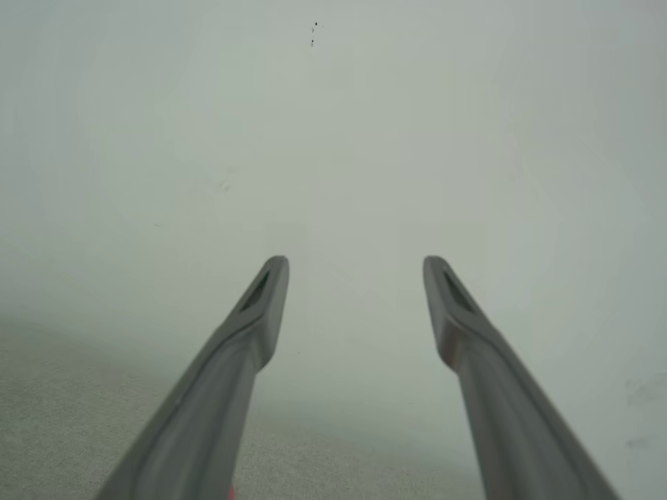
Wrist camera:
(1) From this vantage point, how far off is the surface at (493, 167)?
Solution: 48.5 centimetres.
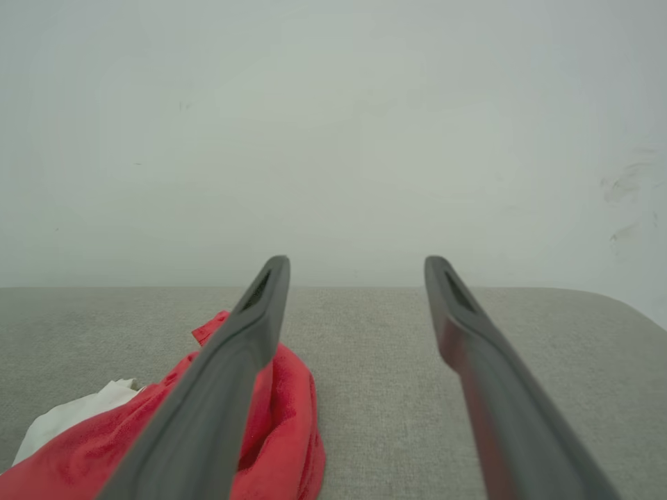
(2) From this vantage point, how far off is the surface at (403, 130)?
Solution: 53.9 centimetres.
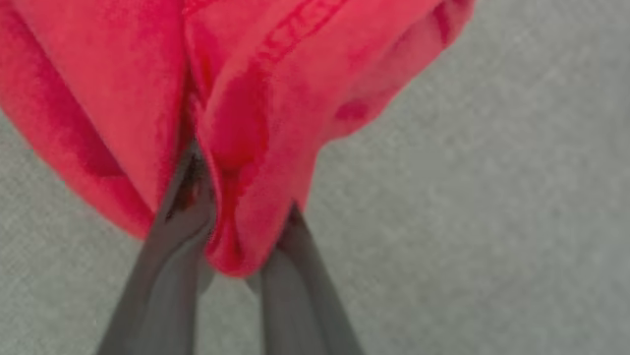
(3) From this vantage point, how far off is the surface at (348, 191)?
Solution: 19.1 centimetres.
